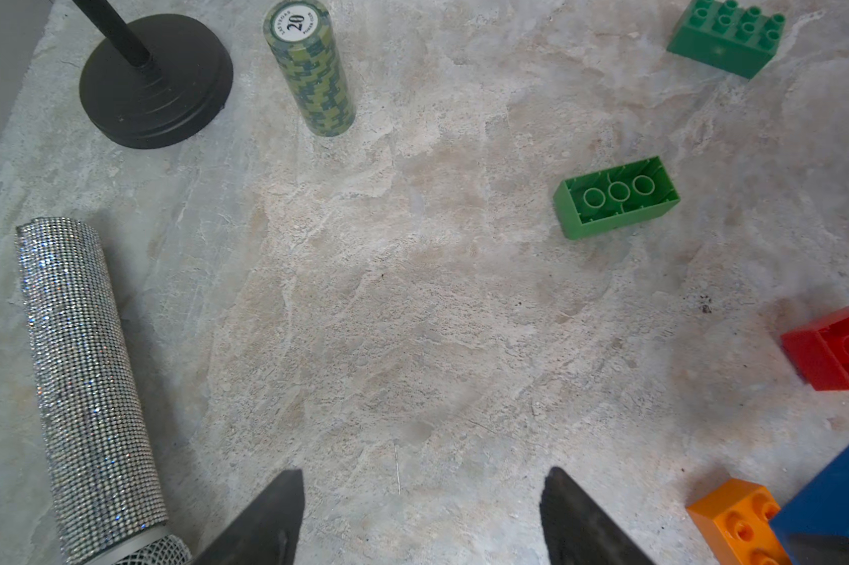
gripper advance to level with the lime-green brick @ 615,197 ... 15 cm.
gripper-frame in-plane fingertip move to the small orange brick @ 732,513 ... Right: 15 cm, down: 8 cm.
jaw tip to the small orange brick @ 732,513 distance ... 17 cm.
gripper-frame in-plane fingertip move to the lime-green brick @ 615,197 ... Right: 12 cm, up: 4 cm.
